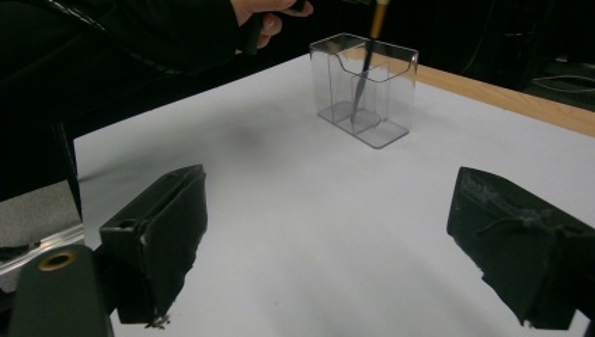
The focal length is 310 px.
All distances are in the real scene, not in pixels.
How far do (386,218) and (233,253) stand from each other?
0.143 metres

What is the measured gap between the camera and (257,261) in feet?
0.870

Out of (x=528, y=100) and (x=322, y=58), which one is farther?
(x=528, y=100)

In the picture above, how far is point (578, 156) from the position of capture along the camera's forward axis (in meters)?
0.307

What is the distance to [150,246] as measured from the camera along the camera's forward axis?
64 millimetres

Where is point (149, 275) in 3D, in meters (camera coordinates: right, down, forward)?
(-0.031, 0.023, 0.064)

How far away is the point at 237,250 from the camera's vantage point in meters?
0.277

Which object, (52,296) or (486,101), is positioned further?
(486,101)

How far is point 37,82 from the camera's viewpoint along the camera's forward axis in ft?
0.924

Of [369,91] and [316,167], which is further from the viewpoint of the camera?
[316,167]

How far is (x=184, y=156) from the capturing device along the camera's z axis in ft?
1.344

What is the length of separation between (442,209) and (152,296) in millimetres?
270

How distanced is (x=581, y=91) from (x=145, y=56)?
6.555 feet

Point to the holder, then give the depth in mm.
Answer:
(365, 87), 328 mm

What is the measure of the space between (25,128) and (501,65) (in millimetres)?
1783

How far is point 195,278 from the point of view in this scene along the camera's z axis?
0.261 metres

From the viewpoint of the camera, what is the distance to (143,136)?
470 mm

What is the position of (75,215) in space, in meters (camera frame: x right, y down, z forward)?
(-0.998, 0.213, 1.361)
